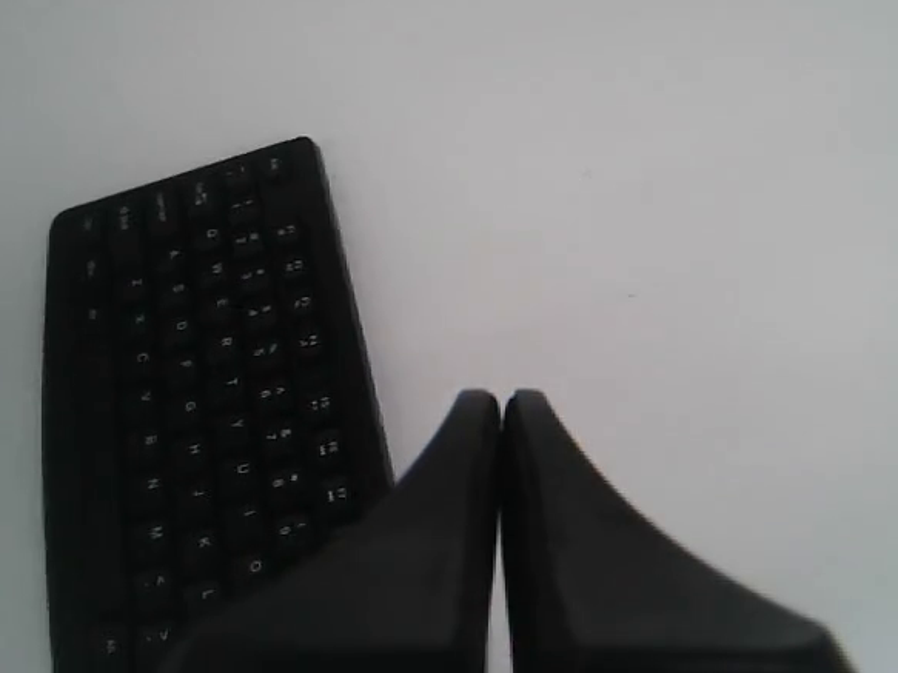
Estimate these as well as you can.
To line the gripper up with the keyboard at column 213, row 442, it needs to move 11.4 cm left.
Seen from the camera, the keyboard lies at a depth of 31.2 cm.
